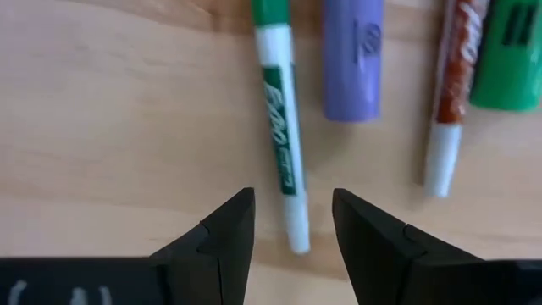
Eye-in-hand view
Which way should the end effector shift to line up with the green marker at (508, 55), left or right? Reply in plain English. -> To grasp the green marker at (508, 55), the jaws have to slide right.
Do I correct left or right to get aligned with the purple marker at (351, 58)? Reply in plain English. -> For alignment with the purple marker at (351, 58), the direction of travel is right.
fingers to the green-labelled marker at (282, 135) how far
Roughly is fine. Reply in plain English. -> From the end effector fingertips to the green-labelled marker at (282, 135) it is 0.03 m.
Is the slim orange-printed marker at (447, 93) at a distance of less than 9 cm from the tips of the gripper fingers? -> Yes
